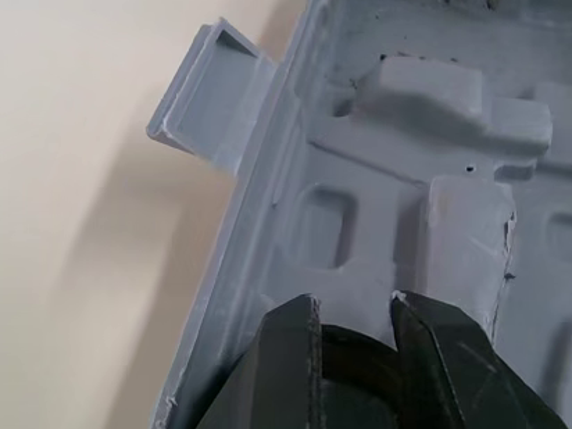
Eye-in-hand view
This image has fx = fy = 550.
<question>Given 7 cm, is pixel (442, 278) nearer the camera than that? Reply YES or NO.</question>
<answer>NO.</answer>
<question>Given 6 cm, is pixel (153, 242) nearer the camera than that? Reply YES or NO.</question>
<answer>NO.</answer>
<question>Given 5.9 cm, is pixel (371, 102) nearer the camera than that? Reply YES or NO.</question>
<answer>NO.</answer>
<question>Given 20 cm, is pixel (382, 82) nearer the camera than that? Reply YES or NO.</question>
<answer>YES.</answer>
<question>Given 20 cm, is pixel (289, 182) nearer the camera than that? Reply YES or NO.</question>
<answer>YES.</answer>
